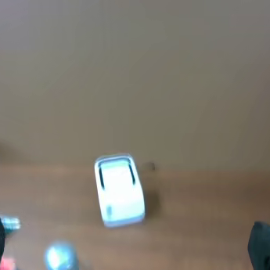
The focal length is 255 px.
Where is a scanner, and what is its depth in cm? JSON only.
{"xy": [119, 190], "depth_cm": 51.5}
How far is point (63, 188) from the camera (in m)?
0.660
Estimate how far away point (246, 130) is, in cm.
60.7
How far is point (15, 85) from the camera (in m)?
0.707
